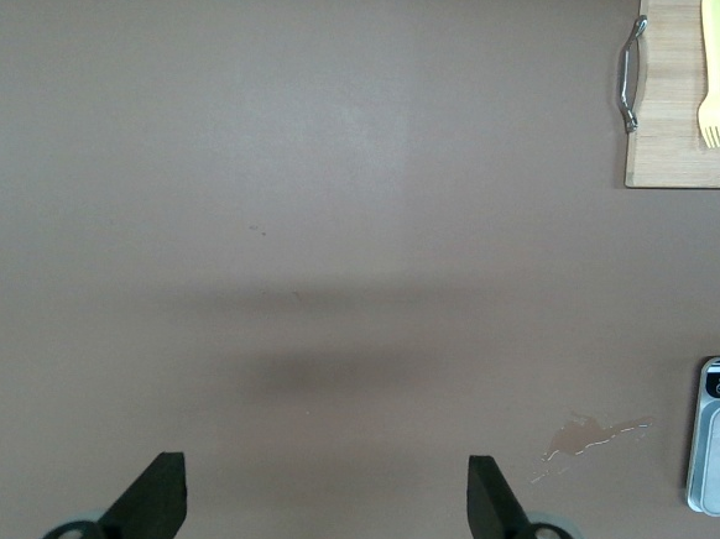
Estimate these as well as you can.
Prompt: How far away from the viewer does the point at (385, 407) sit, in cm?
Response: 56 cm

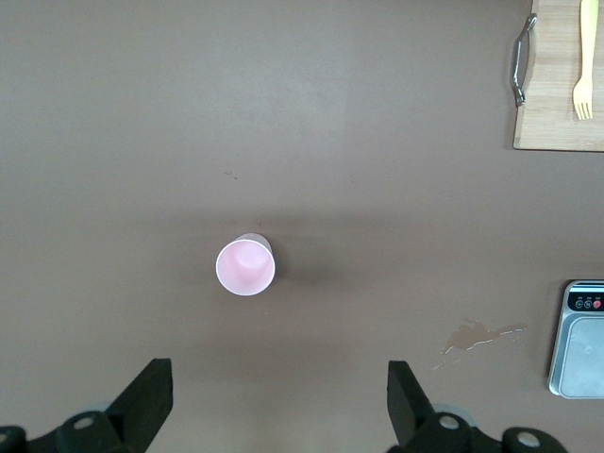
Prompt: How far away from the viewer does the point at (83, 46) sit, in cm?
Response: 48 cm

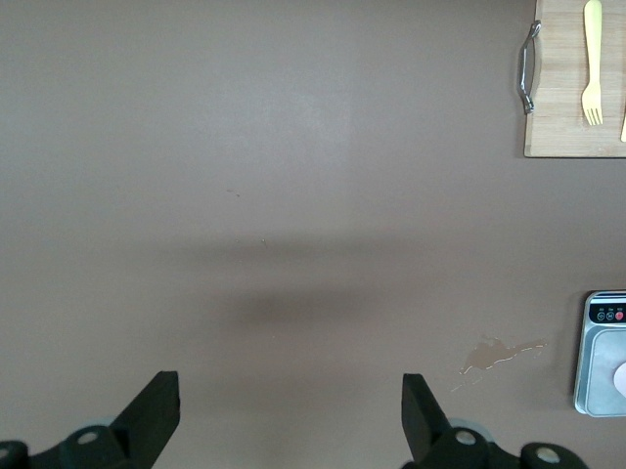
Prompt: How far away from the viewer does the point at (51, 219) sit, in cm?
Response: 51 cm

